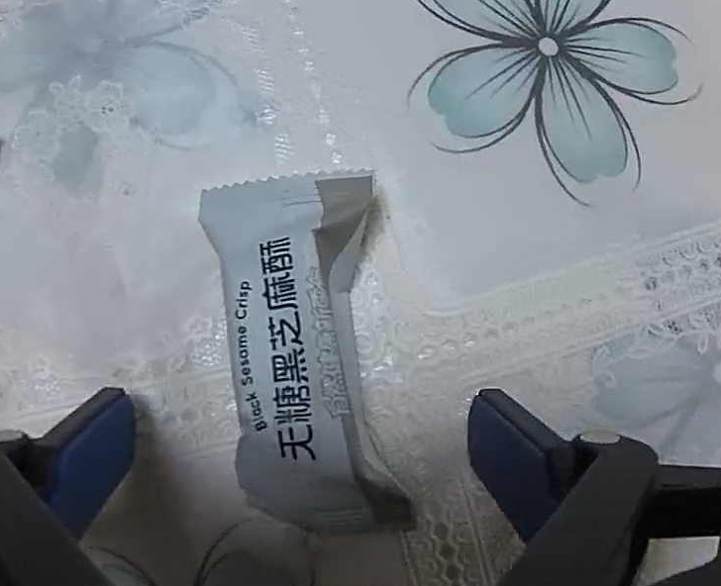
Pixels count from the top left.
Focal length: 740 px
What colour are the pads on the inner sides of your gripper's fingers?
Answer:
Dark blue
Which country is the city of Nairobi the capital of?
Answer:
Kenya
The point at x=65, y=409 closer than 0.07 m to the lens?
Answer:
No.
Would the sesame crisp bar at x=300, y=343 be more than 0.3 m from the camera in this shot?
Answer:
No.
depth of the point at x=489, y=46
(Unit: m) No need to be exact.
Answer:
0.18
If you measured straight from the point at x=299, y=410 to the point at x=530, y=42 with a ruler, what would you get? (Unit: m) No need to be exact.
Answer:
0.11
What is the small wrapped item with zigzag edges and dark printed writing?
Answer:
A black sesame crisp snack
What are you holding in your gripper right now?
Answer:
Nothing, the gripper is open and empty
